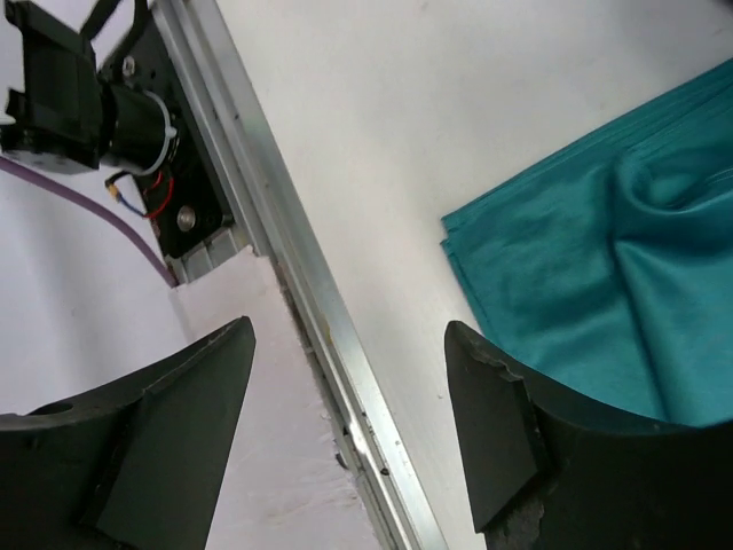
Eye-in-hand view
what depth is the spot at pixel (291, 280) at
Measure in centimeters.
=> 32.9 centimetres
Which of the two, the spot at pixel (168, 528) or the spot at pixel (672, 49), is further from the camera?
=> The spot at pixel (672, 49)
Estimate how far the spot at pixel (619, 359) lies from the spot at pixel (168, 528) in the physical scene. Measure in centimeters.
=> 22.4 centimetres
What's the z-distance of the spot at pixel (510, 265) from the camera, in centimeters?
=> 25.6 centimetres
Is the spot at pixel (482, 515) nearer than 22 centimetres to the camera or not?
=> Yes
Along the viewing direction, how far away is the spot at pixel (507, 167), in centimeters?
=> 25.7 centimetres
